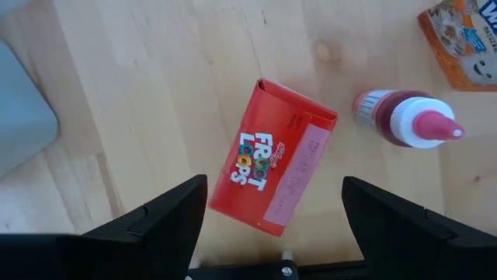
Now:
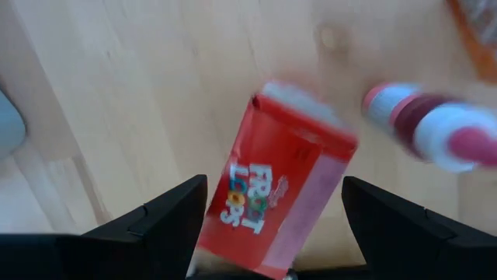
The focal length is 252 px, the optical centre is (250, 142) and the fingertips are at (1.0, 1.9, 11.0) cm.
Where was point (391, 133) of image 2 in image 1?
[375, 128]
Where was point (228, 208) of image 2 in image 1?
[238, 169]
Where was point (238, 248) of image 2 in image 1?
[245, 204]
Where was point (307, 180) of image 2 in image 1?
[299, 144]
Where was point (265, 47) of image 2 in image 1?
[269, 58]
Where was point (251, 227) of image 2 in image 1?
[256, 184]
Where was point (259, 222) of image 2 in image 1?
[262, 181]
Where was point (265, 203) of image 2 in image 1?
[267, 164]
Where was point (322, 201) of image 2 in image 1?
[311, 163]
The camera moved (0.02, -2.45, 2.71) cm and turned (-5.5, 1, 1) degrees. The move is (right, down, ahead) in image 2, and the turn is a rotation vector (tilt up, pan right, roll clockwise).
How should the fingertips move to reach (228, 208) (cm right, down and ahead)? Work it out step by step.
Same point in image 1: (238, 169)
Lens distortion: small
With the camera's turn undone = (238, 169) rotated by (5.5, -1, -1) degrees = (234, 145)
Shift in y = 145 - 208 = -63 px
Pixels from centre = 145 - 142 = 3 px
Depth = (focal length × move down - pixels from centre × move ahead) / shift = (252 × (-2.45) - 3 × 2.71) / (-63) = (-617.4 - 8.13) / (-63) = -625.53 / (-63) = 9.9 cm
Right of the camera = (x - centre x) × depth / focal length = (228 - 250) × 9.9 / 252 = -0.9 cm
Down from the camera = (y - centre y) × depth / focal length = (208 - 142) × 9.9 / 252 = 2.6 cm
Offset = (right, down, depth) - fingertips = (-0.9, 2.6, 9.9) - (1.0, 1.9, 11.0) = (-1.9, 0.7, -1.1) cm
Between the fingers? yes
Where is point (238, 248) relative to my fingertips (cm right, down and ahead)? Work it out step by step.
Same point in image 1: (245, 204)
Lens distortion: small
With the camera's turn undone = (245, 204) rotated by (5.5, -1, -1) degrees = (242, 179)
Shift in y = 179 - 248 = -69 px
Pixels from centre = 179 - 142 = 37 px
Depth = (focal length × move down - pixels from centre × move ahead) / shift = (252 × (-2.45) - 37 × 2.71) / (-69) = (-617.4 - 100.27) / (-69) = -717.67 / (-69) = 10.4 cm
Right of the camera = (x - centre x) × depth / focal length = (238 - 250) × 10.4 / 252 = -0.5 cm
Down from the camera = (y - centre y) × depth / focal length = (248 - 142) × 10.4 / 252 = 4.4 cm
Offset = (right, down, depth) - fingertips = (-0.5, 4.4, 10.4) - (1.0, 1.9, 11.0) = (-1.5, 2.5, -0.6) cm
Between the fingers? no
